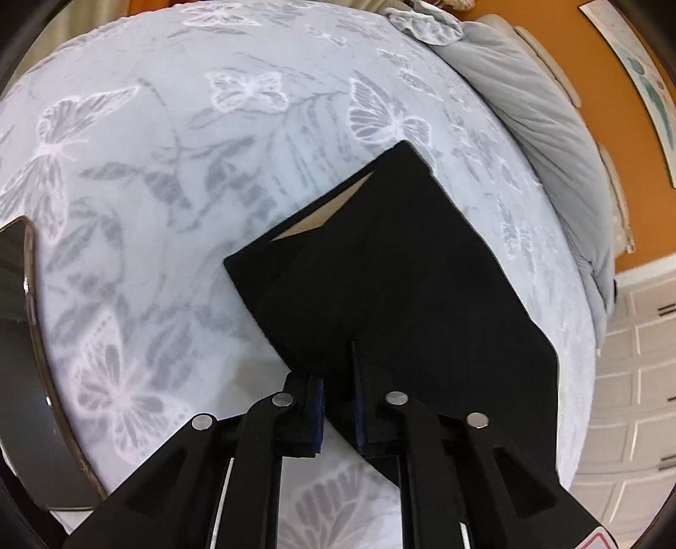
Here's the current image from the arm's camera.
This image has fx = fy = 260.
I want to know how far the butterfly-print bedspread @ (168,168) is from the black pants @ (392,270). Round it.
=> 15 cm
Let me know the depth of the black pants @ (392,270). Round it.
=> 16 cm
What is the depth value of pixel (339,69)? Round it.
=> 22 cm
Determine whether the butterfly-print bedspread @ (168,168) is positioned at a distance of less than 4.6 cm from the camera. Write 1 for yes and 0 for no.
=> 0
